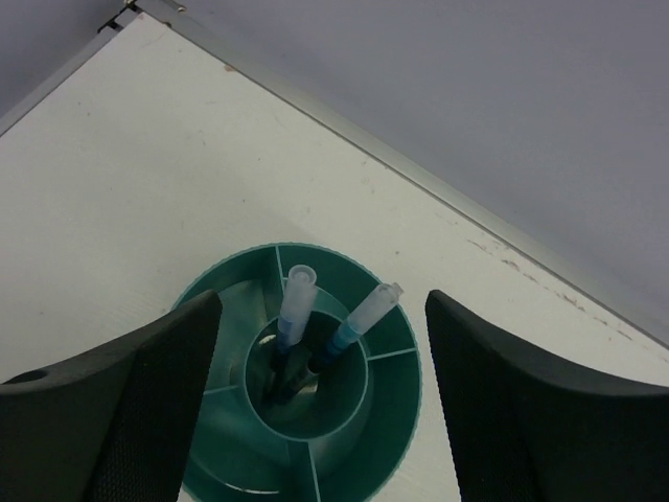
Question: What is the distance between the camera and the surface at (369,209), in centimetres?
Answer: That's 37.6 cm.

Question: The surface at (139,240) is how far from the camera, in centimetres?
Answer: I'd estimate 30.7 cm.

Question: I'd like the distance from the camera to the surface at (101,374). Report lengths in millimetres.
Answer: Looks like 74 mm.

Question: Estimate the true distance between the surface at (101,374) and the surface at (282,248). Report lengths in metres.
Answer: About 0.167 m.

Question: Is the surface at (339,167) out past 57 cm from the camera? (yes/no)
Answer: no

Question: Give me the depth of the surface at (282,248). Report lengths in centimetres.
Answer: About 23.8 cm.

